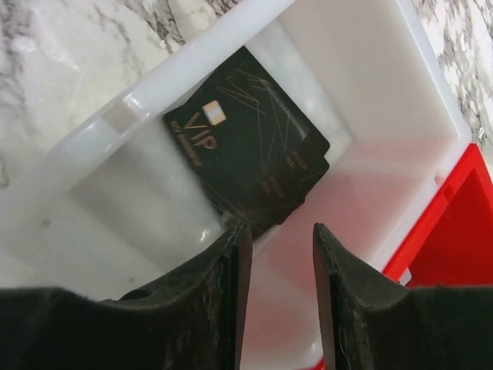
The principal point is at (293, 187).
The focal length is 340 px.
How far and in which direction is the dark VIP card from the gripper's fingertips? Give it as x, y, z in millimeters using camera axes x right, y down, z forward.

(-17, -42, 42)

